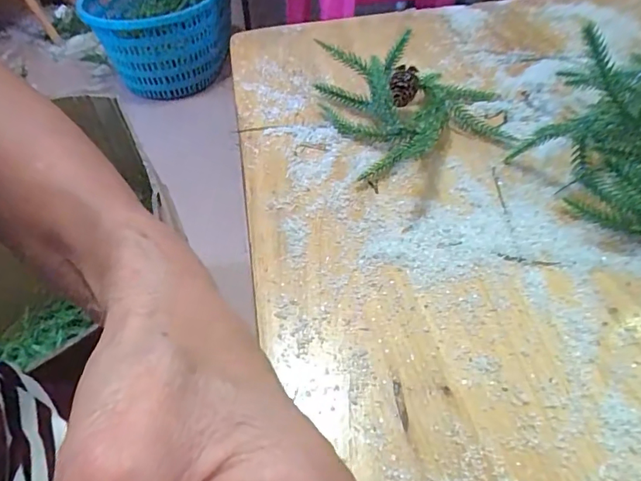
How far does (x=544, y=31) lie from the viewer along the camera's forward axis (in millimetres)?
410

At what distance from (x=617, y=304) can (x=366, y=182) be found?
0.497 feet

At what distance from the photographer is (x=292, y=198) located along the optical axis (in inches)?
11.47

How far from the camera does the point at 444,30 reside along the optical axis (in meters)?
0.424

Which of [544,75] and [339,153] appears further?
[544,75]

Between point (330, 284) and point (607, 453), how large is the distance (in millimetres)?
141

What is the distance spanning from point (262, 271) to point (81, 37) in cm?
241.4

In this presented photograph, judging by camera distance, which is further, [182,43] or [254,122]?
[182,43]

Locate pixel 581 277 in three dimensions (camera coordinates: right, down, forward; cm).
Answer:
(13.5, 1.9, 24.1)

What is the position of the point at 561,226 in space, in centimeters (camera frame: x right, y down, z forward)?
(13.6, -0.8, 26.3)

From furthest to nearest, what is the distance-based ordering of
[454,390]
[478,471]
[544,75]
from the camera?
[544,75], [454,390], [478,471]

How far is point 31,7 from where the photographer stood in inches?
78.32

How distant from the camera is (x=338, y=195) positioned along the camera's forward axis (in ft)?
0.951

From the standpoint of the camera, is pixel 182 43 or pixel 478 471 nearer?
pixel 478 471

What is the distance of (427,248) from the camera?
0.257 m

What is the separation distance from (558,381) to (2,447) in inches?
10.54

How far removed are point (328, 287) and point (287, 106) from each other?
168 millimetres

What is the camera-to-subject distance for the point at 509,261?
0.820 ft

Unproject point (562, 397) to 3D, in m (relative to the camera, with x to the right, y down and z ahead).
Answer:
(0.105, 0.068, 0.203)

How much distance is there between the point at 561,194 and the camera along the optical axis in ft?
0.924

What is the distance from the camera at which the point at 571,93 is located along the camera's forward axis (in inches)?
13.81

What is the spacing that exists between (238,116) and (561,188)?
0.229 meters

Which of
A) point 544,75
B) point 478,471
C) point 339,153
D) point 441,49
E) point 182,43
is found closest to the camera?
point 478,471
